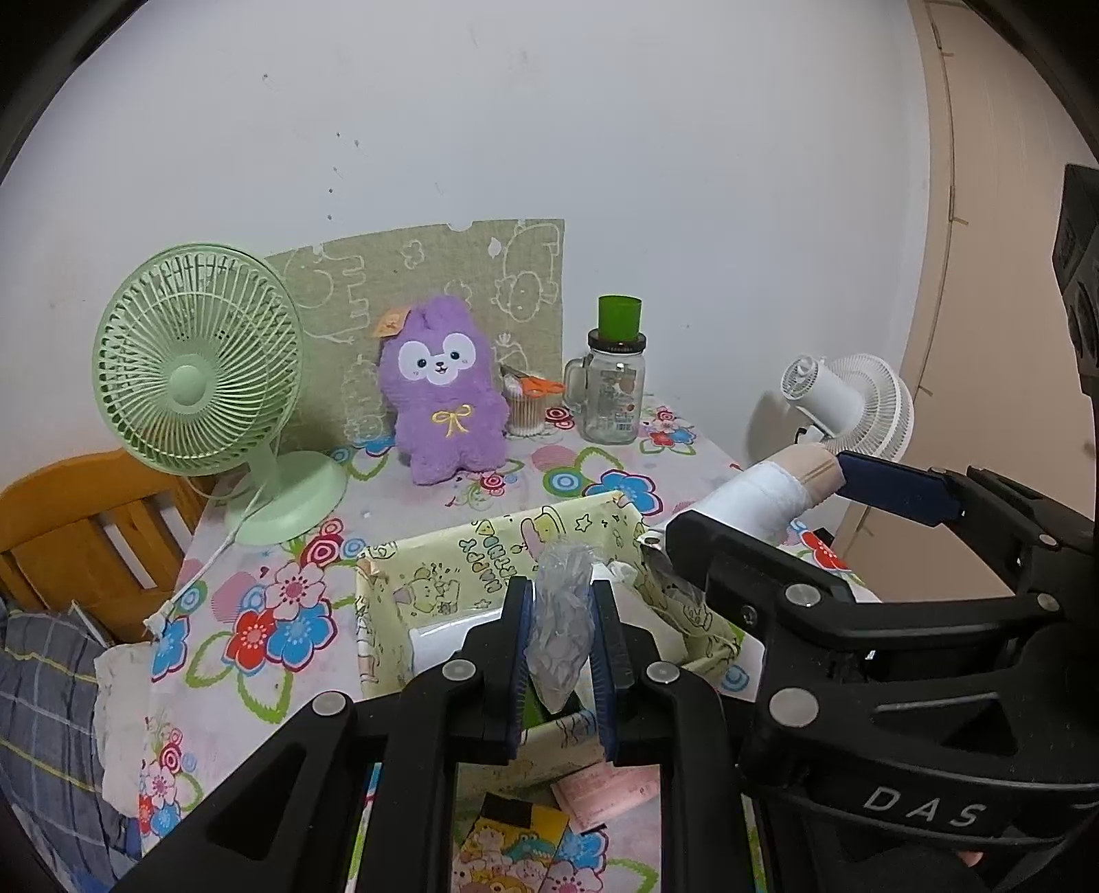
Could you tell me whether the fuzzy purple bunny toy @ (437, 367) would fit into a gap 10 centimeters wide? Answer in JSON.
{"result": false}
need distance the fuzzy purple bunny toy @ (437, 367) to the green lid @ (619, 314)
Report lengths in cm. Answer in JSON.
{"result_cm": 21.9}
